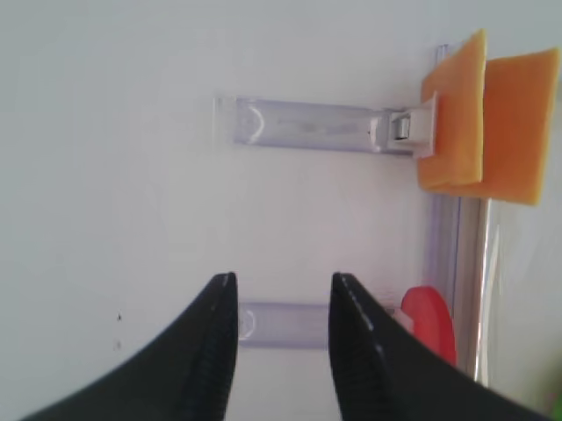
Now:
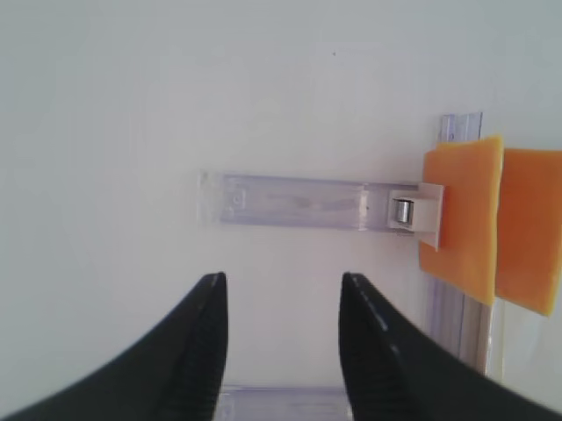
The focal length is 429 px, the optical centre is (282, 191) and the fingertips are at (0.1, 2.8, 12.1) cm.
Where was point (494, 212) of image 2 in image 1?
[480, 96]
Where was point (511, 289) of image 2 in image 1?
[500, 189]
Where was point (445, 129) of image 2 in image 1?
[440, 57]
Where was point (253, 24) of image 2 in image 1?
out of view
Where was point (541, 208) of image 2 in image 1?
[524, 105]
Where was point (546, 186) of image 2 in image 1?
[528, 84]
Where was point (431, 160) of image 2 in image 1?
[427, 80]
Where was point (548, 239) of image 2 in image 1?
[532, 133]
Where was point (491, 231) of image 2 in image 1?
[477, 112]
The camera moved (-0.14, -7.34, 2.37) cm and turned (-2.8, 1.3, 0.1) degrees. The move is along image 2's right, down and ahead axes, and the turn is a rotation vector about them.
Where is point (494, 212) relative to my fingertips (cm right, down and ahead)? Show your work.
In image 1: (480, 96)
Lens distortion: small
Corrected for the turn = (480, 96) rotated by (2.8, -1.3, -0.1) degrees = (470, 74)
Parallax in y = 74 - 212 = -138 px
Pixels from centre = 74 - 191 = -117 px
Depth = (focal length × move down - pixels from centre × move ahead) / parallax = (429 × (-7.34) - (-117) × 2.37) / (-138) = (-3148.86 - (-277.29)) / (-138) = -2871.57 / (-138) = 20.8 cm
Right of the camera = (x - centre x) × depth / focal length = (494 - 282) × 20.8 / 429 = 10.3 cm
Down from the camera = (y - centre y) × depth / focal length = (212 - 191) × 20.8 / 429 = 1.0 cm
From the fingertips = (right, down, depth) - fingertips = (10.3, 1.0, 20.8) - (0.1, 2.8, 12.1) = (10.2, -1.8, 8.7) cm
Between the fingers? no
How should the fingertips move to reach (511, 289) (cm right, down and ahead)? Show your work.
In image 1: (500, 189)
Lens distortion: small
Corrected for the turn = (500, 189) rotated by (2.8, -1.3, -0.1) degrees = (488, 168)
Parallax in y = 168 - 289 = -121 px
Pixels from centre = 168 - 191 = -23 px
Depth = (focal length × move down - pixels from centre × move ahead) / parallax = (429 × (-7.34) - (-23) × 2.37) / (-121) = (-3148.86 - (-54.51)) / (-121) = -3094.35 / (-121) = 25.6 cm
Right of the camera ≈ 13.5 cm
Down from the camera ≈ 5.8 cm
From the fingertips = (right, down, depth) - fingertips = (13.5, 5.8, 25.6) - (0.1, 2.8, 12.1) = (13.4, 3.0, 13.5) cm
Between the fingers? no
